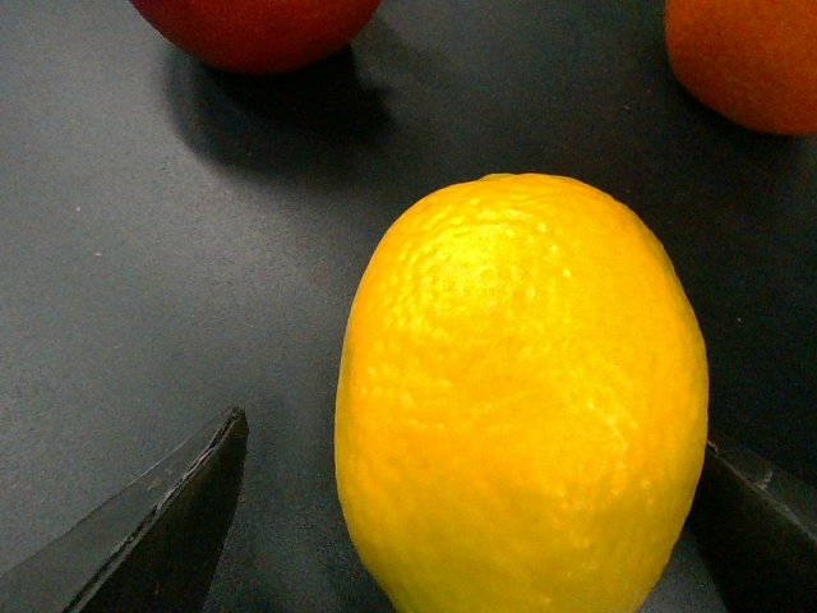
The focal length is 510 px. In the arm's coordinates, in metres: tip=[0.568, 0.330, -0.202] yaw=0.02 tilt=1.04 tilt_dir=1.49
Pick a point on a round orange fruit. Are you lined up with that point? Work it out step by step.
Round orange fruit: at (753, 58)
Spot straight below the gripper: (448, 426)
Offset right in the picture ≈ 0.086 m
Offset up in the picture ≈ 0.104 m
Picture right, in the arm's axes = (cos(yaw), sin(yaw)) = (cos(0.02), sin(0.02)) = (1.000, 0.020)
Picture up, in the arm's axes = (-sin(yaw), cos(yaw)) = (-0.020, 1.000)
Move = offset right × picture right + offset up × picture up = 0.086 × (1.000, 0.020) + 0.104 × (-0.020, 1.000) = (0.084, 0.106) m
Goal = tip + move = (0.568, 0.330) + (0.084, 0.106) = (0.652, 0.436) m
Length of the move = √(0.084² + 0.106²) = 0.135 m
Lined up (within 0.02 m)? 0.135 ≥ 0.02, so no
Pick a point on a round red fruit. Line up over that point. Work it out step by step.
Round red fruit: at (257, 26)
Spot straight below the gripper: (448, 426)
Offset right in the picture ≈ -0.049 m
Offset up in the picture ≈ 0.091 m
Picture right, in the arm's axes = (cos(yaw), sin(yaw)) = (cos(0.02), sin(0.02)) = (1.000, 0.020)
Picture up, in the arm's axes = (-sin(yaw), cos(yaw)) = (-0.020, 1.000)
Move = offset right × picture right + offset up × picture up = -0.049 × (1.000, 0.020) + 0.091 × (-0.020, 1.000) = (-0.051, 0.090) m
Goal = tip + move = (0.568, 0.330) + (-0.051, 0.090) = (0.517, 0.420) m
Length of the move = √((-0.051)² + 0.090²) = 0.103 m
Lined up to begin with (within 0.02 m)? 0.103 ≥ 0.02, so no
